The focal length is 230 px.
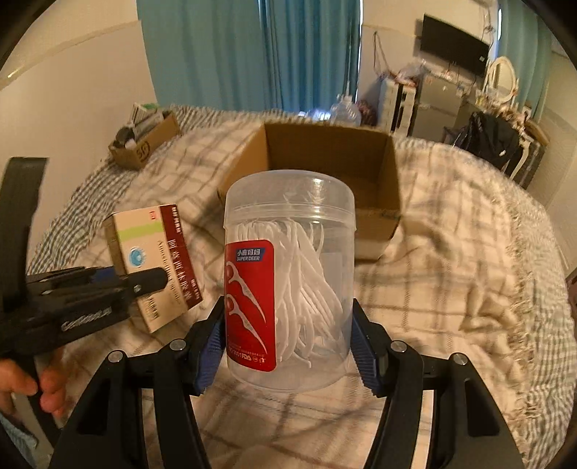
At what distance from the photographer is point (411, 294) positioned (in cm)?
24.5

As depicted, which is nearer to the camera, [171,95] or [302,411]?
[302,411]

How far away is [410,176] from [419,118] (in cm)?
175.1

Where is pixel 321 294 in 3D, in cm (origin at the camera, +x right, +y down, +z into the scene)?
(1.3, 2.3, 8.6)

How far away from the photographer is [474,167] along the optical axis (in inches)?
15.25

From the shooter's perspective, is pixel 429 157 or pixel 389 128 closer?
pixel 429 157

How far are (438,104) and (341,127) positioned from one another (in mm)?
1882

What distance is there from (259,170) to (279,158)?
0.195 ft

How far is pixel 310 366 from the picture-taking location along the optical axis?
0.265ft

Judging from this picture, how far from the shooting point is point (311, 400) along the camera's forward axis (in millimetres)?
147

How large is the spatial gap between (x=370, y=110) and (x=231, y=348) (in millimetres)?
2263

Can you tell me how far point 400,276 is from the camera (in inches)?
10.47

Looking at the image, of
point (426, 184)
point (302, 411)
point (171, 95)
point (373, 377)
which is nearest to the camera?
point (373, 377)

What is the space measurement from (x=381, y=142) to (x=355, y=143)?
45mm

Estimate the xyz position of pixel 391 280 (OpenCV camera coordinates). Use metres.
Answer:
(0.134, 0.059, 0.268)

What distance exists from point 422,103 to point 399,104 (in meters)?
0.219

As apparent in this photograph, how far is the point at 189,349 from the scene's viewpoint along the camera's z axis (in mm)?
69

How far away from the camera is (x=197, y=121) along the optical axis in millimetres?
668

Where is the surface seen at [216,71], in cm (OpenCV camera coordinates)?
(-48.5, -110.6, 116.9)

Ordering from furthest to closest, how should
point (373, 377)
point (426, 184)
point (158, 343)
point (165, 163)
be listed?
point (165, 163)
point (426, 184)
point (158, 343)
point (373, 377)

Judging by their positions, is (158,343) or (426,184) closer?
(158,343)

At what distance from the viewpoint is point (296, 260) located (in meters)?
0.085

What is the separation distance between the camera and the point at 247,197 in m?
0.092
